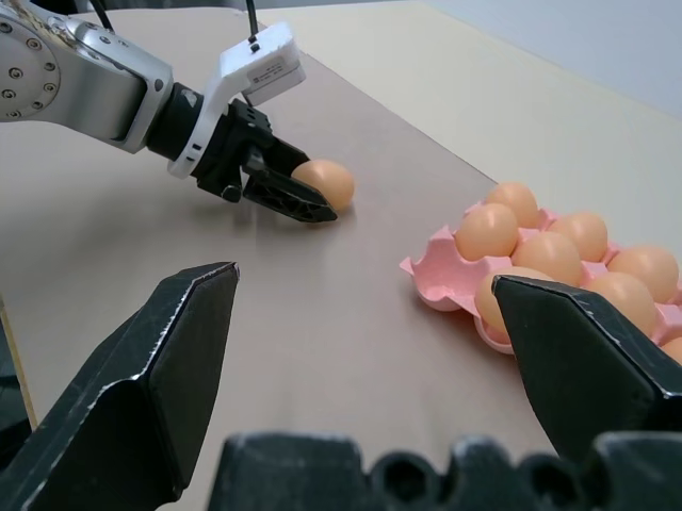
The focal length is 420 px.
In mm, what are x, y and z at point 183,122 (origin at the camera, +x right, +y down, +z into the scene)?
(-96, -84, 266)

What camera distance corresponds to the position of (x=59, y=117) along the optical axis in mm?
238

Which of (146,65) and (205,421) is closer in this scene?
(205,421)

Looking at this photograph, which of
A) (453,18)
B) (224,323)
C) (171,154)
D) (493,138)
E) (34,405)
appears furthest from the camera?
(453,18)

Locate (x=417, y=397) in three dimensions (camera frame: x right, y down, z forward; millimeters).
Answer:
(43, 75, 222)

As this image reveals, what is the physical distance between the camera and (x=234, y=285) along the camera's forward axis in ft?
0.326

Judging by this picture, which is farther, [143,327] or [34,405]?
[34,405]

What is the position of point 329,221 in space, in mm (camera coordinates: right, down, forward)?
(-4, -26, 325)

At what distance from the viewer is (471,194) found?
1.230 feet

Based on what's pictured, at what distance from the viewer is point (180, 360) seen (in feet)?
0.218

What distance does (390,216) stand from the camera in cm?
33.8

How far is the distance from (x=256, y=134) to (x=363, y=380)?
0.173 m

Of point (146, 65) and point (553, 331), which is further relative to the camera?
point (146, 65)

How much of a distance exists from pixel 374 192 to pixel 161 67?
0.185 m

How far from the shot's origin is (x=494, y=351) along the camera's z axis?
0.250 meters

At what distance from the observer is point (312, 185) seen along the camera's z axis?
308mm

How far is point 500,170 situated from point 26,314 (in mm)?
394

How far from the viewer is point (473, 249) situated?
0.271 metres

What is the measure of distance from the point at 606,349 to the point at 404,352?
182mm

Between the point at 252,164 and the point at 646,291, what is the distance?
0.244 metres

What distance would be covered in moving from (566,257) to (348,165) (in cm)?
20.3

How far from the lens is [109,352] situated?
0.199ft

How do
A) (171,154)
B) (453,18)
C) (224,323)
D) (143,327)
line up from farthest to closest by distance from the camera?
(453,18)
(171,154)
(224,323)
(143,327)
